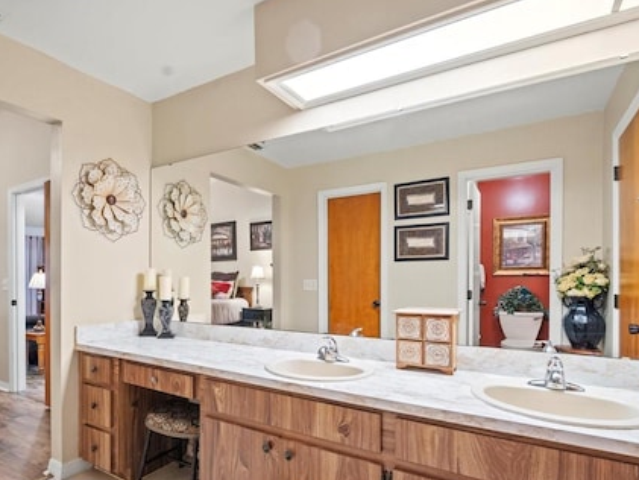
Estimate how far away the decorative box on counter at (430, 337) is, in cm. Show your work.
Edge pixels: (430, 308), (430, 371)
Real size ≈ 26.2 cm
Size in the image = 371 - 308 = 63 px
Focal length ≈ 400 px
Distance = focal length · real size / size in the image = 400 · 26.2 / 63 = 166.3 cm
